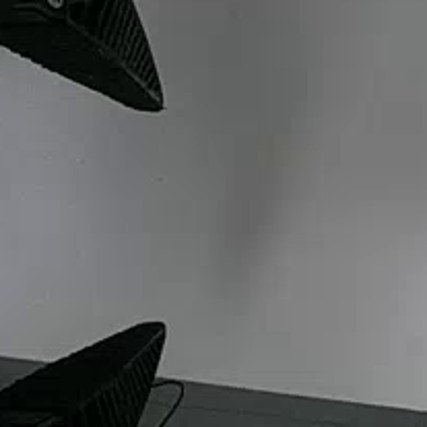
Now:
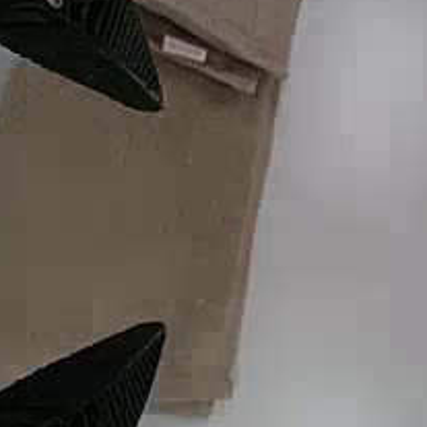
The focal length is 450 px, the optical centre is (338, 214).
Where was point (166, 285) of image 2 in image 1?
out of view
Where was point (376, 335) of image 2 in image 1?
out of view
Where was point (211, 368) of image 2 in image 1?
out of view
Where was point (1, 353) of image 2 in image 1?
out of view
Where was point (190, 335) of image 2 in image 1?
out of view
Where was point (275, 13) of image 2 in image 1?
out of view
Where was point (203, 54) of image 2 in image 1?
out of view
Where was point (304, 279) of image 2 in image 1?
out of view
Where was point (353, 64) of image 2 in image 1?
out of view
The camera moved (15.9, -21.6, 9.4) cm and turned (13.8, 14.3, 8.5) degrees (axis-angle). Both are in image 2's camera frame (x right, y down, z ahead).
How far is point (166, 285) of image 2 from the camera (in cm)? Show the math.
Same point in image 1: out of view, so can't triangulate
Depth by eye ≈ 28.8 cm
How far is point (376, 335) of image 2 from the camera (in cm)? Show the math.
Same point in image 1: out of view, so can't triangulate
Depth by eye ≈ 38.3 cm
